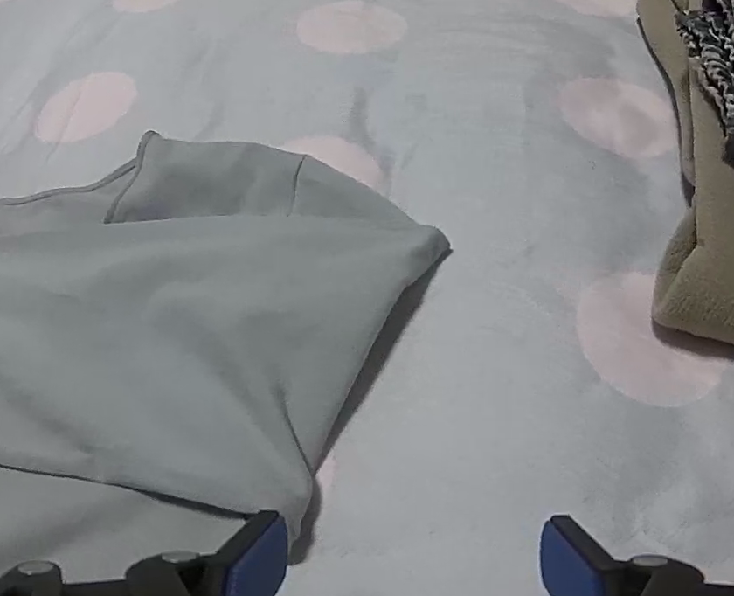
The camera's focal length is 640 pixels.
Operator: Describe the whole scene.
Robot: A piece of grey-green fabric, possibly a garment, lies partly folded on the left of a pale surface covering with pink dots. On the right is a tan or olive fabric item with some dark ruffled material on top. Two gripper fingers with blue pads show at the bottom edge.
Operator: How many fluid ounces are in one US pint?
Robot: 16 fluid ounces
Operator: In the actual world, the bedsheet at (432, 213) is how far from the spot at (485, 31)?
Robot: 6.5 inches
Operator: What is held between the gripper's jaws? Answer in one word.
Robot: Nothing
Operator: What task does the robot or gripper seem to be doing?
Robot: It seems to be handling or folding clothes.
